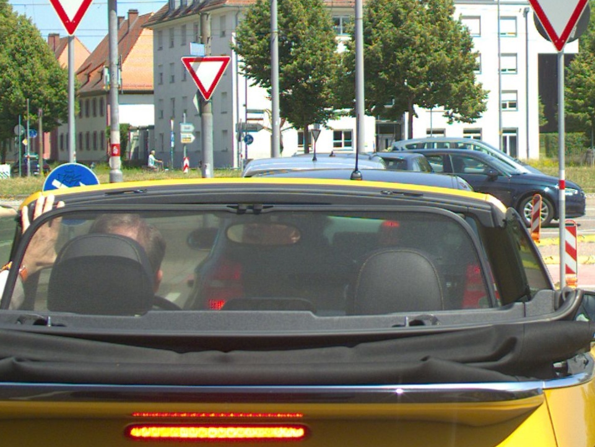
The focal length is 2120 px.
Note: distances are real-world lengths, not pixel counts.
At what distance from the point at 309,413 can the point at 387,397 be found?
0.63 ft

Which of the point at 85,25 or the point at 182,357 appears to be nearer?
the point at 182,357

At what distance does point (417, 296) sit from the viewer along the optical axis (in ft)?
15.1

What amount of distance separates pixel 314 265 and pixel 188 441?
1316mm

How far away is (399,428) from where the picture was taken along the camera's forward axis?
11.0 feet

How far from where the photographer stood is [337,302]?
461cm

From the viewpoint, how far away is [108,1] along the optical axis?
21.4 m

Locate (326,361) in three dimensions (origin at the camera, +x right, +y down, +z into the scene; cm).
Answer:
(5, 25, 380)

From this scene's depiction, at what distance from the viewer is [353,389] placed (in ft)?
12.0

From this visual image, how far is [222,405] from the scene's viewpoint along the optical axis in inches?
141

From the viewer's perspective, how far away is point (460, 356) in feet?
12.5

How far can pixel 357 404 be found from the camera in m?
3.62

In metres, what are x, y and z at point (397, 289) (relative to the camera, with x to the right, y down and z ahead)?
(0.22, 0.14, 4.64)

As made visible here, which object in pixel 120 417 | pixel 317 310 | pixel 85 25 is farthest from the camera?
pixel 85 25

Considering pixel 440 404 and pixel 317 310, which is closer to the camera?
pixel 440 404

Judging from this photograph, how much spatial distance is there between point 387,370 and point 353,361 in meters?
0.08

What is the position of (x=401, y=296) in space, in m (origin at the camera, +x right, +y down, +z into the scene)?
(0.23, 0.16, 4.62)

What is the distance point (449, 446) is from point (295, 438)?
0.25m

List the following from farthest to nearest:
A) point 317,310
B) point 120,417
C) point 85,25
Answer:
point 85,25, point 317,310, point 120,417

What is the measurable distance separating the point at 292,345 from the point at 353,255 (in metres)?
0.82

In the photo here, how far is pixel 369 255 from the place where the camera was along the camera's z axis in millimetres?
4638

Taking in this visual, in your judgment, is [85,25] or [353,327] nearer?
[353,327]

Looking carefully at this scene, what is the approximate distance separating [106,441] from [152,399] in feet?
0.98
